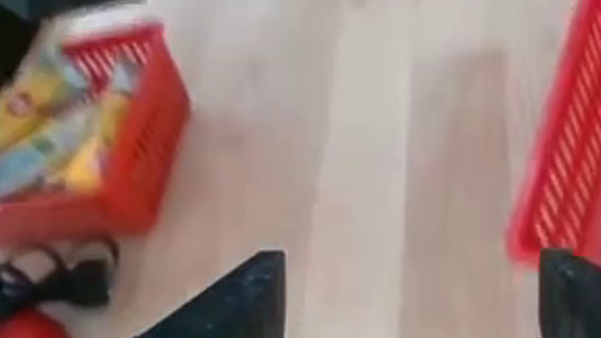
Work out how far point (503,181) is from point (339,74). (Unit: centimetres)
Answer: Roughly 12.0 centimeters.
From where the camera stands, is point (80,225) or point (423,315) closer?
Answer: Point (423,315).
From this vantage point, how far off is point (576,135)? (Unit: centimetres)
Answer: Roughly 25.4 centimeters.
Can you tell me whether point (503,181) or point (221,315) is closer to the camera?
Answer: Point (221,315).
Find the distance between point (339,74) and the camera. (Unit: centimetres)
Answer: Roughly 37.6 centimeters.
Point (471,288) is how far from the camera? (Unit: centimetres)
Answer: Roughly 27.4 centimeters.
